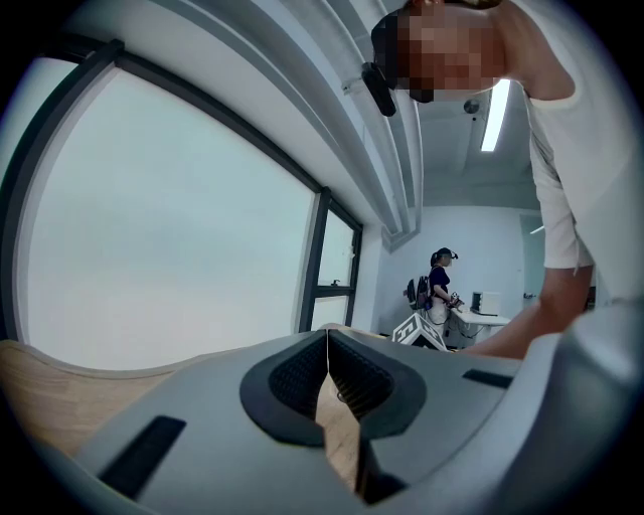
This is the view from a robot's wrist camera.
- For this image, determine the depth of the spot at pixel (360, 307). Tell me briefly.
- 184.5 centimetres or so.
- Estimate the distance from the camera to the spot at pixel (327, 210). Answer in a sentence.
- Its depth is about 129.5 centimetres.
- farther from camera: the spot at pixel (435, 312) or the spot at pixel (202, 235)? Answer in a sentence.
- It would be the spot at pixel (435, 312).
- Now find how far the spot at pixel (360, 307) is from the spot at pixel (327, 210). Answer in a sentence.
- It's about 126.0 centimetres.
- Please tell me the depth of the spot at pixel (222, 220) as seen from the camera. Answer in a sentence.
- That's 67.4 centimetres.
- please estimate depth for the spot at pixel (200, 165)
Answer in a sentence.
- I'd estimate 54.0 centimetres.
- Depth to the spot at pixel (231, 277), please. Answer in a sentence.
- It's about 73.0 centimetres away.
